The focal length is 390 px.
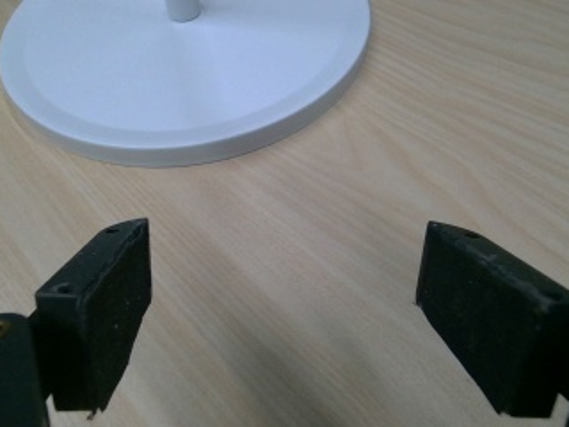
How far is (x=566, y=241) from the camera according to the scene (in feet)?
0.517

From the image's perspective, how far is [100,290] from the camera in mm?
66

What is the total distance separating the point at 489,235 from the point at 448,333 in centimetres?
8.1

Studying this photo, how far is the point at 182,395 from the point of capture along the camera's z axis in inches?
4.84

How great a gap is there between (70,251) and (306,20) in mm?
170

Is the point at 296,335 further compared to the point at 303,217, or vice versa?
the point at 303,217

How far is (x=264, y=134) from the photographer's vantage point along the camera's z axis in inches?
6.84

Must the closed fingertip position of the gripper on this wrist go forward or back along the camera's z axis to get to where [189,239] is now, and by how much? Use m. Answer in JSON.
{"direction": "forward", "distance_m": 0.040}

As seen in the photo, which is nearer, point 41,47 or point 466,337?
point 466,337

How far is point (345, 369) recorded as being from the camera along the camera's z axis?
13.0cm

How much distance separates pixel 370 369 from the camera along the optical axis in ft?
0.427

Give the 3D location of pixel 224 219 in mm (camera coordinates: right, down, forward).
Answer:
(-25, 3, 158)

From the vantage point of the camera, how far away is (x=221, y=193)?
0.165 metres

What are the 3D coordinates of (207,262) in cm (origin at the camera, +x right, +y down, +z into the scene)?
(-3.0, 1.9, 14.8)

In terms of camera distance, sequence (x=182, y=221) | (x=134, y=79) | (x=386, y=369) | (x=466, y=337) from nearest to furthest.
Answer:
(x=466, y=337)
(x=386, y=369)
(x=182, y=221)
(x=134, y=79)

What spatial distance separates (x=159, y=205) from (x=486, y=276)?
0.125 metres

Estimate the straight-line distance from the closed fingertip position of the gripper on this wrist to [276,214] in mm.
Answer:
48

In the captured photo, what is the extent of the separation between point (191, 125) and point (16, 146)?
8.9 cm

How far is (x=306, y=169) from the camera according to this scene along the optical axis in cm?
17.2

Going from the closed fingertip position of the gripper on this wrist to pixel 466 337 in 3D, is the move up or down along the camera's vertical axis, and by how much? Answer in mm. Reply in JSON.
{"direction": "down", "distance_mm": 18}

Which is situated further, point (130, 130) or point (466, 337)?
point (130, 130)

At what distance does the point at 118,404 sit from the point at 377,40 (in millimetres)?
216

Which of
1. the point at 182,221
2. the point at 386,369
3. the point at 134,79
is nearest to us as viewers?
the point at 386,369

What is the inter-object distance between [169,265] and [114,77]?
0.354 ft

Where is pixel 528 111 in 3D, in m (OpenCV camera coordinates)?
(0.114, -0.048, 0.193)

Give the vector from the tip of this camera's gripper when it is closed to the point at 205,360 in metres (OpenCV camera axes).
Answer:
(-0.025, 0.042, 0.017)

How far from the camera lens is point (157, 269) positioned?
0.479ft
